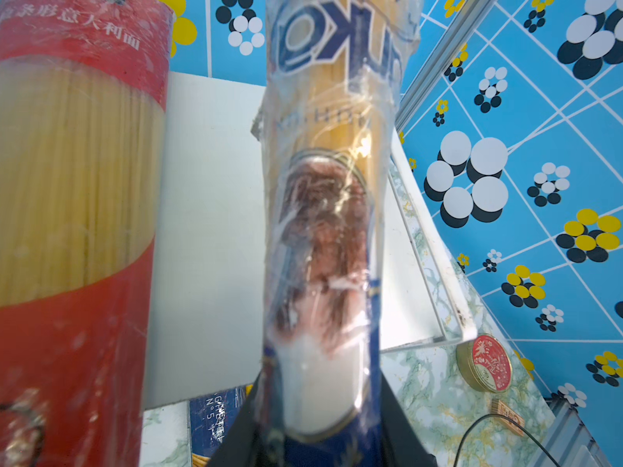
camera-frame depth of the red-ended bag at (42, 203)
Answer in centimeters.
9.5
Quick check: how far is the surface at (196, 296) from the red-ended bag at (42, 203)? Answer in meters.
0.066
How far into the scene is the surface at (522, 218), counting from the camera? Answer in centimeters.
54.4
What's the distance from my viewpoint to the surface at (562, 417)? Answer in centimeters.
56.2
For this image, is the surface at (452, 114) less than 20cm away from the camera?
No
